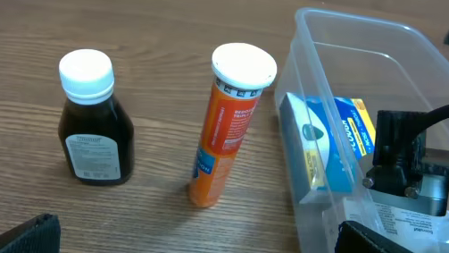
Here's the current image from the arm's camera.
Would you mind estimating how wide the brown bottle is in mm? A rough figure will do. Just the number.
43
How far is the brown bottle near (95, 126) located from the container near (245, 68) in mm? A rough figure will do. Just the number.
102
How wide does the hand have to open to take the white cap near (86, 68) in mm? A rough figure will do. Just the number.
29
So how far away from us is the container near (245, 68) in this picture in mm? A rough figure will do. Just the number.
143
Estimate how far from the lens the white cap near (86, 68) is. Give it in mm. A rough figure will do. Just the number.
165
